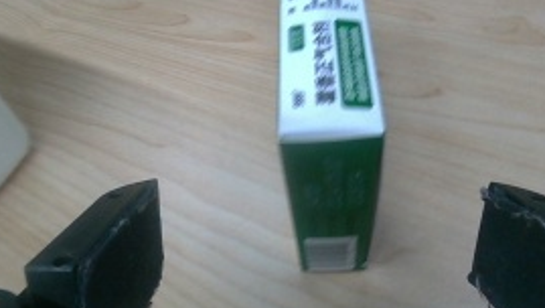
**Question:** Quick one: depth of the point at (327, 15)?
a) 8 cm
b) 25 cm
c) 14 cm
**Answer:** c)

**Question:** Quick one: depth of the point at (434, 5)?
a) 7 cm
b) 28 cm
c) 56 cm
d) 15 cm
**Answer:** b)

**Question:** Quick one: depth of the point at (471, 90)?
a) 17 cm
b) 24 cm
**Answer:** b)

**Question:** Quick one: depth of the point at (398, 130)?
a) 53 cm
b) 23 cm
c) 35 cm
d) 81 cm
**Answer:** b)

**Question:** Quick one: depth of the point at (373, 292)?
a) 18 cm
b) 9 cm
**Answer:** a)

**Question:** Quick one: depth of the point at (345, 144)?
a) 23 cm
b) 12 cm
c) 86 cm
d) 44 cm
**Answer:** b)

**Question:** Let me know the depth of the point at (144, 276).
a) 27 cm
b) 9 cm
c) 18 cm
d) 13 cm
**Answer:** b)

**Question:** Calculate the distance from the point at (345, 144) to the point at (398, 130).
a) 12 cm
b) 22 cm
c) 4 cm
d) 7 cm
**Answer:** a)

